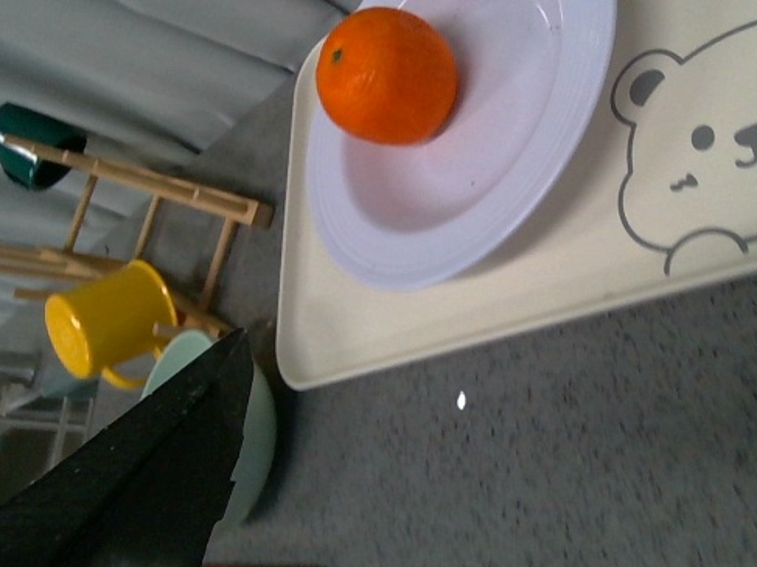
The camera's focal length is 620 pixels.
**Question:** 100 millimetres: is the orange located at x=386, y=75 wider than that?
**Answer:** no

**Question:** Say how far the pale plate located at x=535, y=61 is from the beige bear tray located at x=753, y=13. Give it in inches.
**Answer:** ~4.3 inches

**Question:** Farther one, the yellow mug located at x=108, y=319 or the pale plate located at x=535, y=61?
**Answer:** the yellow mug

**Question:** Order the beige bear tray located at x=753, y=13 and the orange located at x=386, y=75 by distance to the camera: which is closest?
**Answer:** the beige bear tray

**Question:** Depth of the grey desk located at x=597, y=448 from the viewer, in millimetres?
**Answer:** ~237 millimetres

